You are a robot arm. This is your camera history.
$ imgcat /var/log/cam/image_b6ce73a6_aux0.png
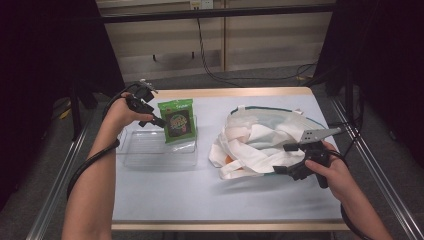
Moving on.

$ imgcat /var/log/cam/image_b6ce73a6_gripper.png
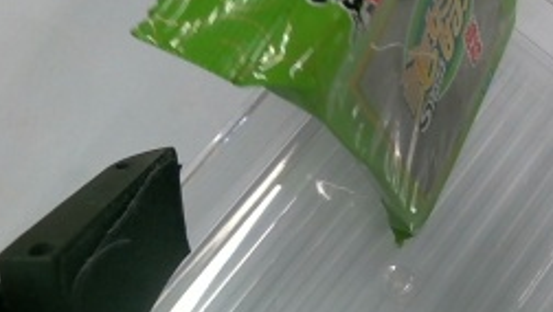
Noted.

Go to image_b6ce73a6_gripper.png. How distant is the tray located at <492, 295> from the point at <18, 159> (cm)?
21.9 cm or so.

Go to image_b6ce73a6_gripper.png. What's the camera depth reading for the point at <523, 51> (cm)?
Around 21.2 cm.

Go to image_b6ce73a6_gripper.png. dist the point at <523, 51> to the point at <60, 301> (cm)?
~21.7 cm

